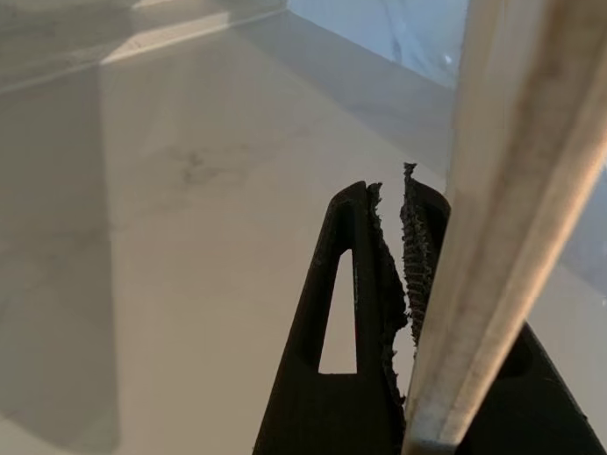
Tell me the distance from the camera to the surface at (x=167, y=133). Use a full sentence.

In camera coordinates, the surface at (x=167, y=133) has a depth of 41 cm.

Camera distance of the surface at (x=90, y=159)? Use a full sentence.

Looking through the camera, the surface at (x=90, y=159) is about 36 cm away.

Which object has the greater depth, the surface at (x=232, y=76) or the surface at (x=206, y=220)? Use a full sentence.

Comparing how far the surface at (x=232, y=76) and the surface at (x=206, y=220) are from the camera, the farther is the surface at (x=232, y=76).

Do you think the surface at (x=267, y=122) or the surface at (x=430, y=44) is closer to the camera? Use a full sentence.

Comparing the surface at (x=267, y=122) with the surface at (x=430, y=44), the nearer to the camera is the surface at (x=267, y=122).

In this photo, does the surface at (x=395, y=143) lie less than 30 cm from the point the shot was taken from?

No.

